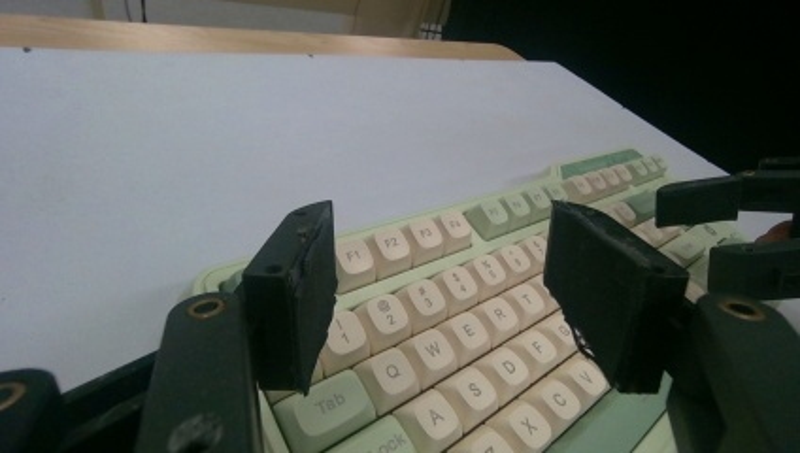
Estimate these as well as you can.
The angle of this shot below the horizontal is 40 degrees.
